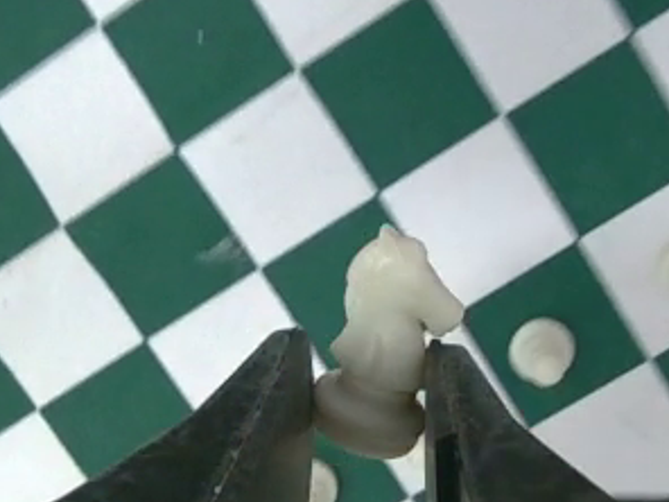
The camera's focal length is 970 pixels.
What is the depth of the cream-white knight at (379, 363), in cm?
14.0
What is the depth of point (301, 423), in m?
0.136
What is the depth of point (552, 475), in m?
0.090
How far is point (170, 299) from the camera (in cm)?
25.6
